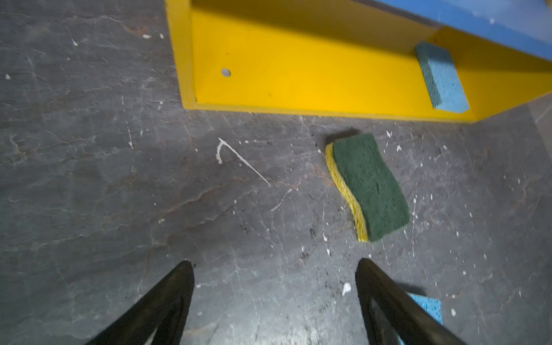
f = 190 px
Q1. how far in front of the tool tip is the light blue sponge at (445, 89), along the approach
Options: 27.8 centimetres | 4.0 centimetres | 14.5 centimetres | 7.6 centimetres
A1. 27.8 centimetres

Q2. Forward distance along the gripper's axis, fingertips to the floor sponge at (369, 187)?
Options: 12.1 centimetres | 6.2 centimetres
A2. 12.1 centimetres

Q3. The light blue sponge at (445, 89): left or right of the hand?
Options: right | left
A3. right

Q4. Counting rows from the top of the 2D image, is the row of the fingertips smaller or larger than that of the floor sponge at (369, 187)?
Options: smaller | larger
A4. larger

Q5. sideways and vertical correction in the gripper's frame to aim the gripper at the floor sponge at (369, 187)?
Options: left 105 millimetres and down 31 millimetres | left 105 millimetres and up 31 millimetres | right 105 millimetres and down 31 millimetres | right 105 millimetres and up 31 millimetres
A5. right 105 millimetres and down 31 millimetres

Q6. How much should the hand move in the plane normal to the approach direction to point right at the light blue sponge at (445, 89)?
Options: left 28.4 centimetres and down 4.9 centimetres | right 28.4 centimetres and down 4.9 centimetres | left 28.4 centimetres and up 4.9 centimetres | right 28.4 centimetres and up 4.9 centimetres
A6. right 28.4 centimetres and up 4.9 centimetres

